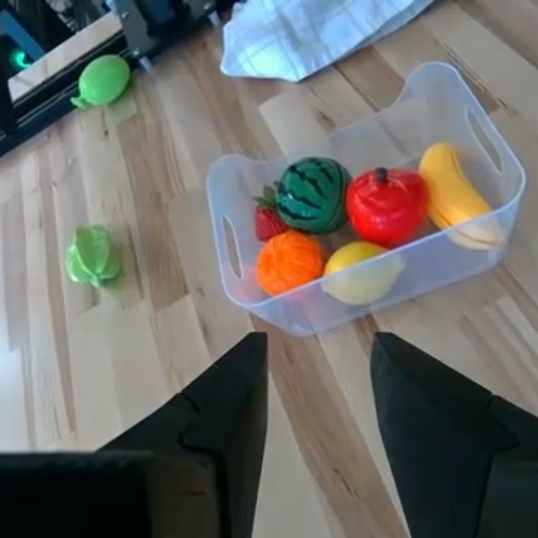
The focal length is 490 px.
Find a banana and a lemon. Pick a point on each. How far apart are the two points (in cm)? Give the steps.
Banana: at (458, 203), depth ≈ 32.3 cm
Lemon: at (359, 286), depth ≈ 30.2 cm
Difference in the image plane ≈ 8.8 cm
Depth difference = 32.3 - 30.2 = 2.1 cm
Distance = sqrt(difference in the image plane^2 + depth difference^2) = sqrt(8.8^2 + 2.1^2) = 9.0 cm
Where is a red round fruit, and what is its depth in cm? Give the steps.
Pixel: (389, 196)
Edges: (348, 205), (427, 210)
Span in pixels = sqrt((427 - 348)^2 + (210 - 205)^2) = 79 px
Real span ≈ 5.3 cm
Depth = focal length * real span / span in pixels = 490 * 5.3 / 79 = 32.9 cm
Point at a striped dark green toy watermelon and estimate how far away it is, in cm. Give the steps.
Pixel: (313, 186)
Edges: (309, 232), (315, 157)
Span in pixels = sqrt((315 - 309)^2 + (232 - 157)^2) = 75 px
Real span ≈ 5.6 cm
Depth = focal length * real span / span in pixels = 490 * 5.6 / 75 = 36.6 cm
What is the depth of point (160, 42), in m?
0.603
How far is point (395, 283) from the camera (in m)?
0.321
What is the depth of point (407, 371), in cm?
8.6
